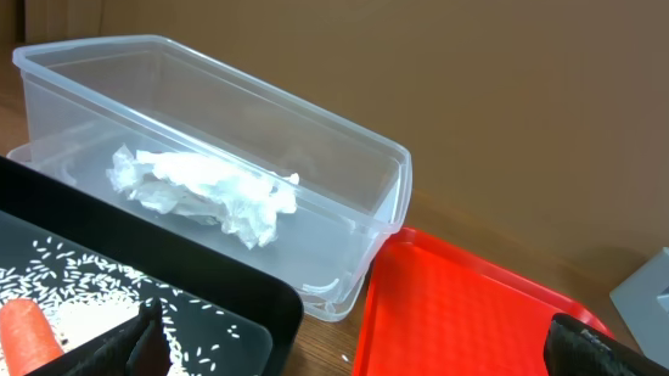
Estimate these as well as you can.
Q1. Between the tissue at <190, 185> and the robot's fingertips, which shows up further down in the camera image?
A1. The robot's fingertips

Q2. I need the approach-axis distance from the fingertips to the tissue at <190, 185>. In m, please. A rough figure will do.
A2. 0.23

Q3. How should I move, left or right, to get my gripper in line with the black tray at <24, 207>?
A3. left

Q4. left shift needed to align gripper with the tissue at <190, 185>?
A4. Yes

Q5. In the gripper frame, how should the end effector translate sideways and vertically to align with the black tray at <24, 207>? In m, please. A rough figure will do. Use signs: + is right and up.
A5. (-0.25, -0.06)

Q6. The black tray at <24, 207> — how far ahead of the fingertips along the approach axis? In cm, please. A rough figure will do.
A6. 18

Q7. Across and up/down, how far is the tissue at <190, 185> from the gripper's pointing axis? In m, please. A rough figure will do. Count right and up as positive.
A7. (-0.14, -0.07)

